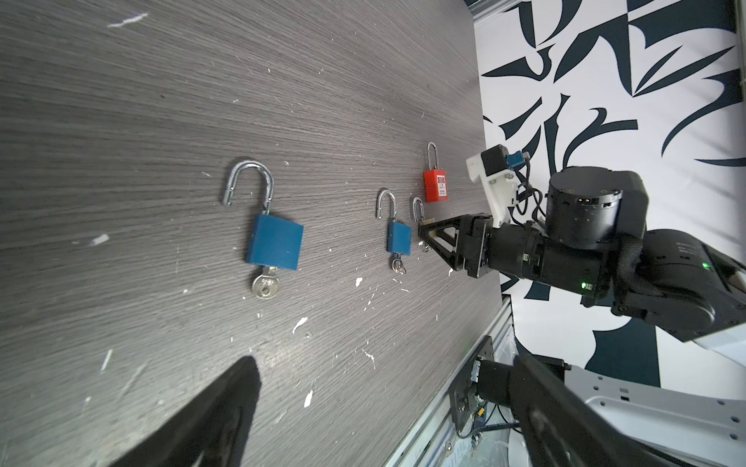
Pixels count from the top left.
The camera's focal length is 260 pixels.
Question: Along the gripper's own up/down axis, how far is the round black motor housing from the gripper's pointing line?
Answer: Up: 0.6 cm.

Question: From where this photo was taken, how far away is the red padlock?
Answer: 39.8 cm.

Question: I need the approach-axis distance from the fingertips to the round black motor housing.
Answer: 14.2 cm.

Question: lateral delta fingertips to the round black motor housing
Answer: Right: 17.3 cm.

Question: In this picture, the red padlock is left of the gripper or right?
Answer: Right.

